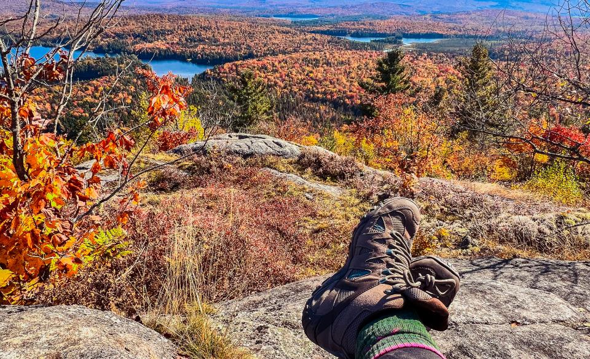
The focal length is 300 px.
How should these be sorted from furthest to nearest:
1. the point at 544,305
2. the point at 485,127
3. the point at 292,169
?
the point at 292,169 > the point at 485,127 > the point at 544,305

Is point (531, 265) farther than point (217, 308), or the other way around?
point (531, 265)

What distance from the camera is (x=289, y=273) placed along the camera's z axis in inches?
160

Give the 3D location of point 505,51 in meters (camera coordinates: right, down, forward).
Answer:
(2.79, -1.69, 3.95)

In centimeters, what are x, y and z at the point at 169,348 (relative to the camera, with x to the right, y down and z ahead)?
(-84, 114, 200)

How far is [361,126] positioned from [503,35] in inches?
683

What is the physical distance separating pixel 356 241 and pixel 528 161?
49.0 ft

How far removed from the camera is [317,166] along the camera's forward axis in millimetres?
9031

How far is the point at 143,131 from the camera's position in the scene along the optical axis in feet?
74.2

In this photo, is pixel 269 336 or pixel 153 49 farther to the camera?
pixel 153 49

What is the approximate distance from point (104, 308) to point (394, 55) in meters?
30.0

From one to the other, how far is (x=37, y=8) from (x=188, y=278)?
2582 millimetres

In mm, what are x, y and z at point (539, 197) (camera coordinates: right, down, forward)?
(5709, 424, 6953)

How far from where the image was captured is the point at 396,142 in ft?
53.5

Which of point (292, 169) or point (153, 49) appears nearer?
point (153, 49)

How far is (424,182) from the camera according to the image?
7922mm

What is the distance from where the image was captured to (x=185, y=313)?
8.36 ft

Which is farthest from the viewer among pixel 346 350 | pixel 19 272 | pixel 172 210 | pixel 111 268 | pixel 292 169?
pixel 292 169

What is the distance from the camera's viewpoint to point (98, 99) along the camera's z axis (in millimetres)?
3057

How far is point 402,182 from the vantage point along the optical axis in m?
7.75

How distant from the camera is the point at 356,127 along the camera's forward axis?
78.0 ft

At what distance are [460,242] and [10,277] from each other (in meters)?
5.62

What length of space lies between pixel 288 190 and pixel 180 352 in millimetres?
5405
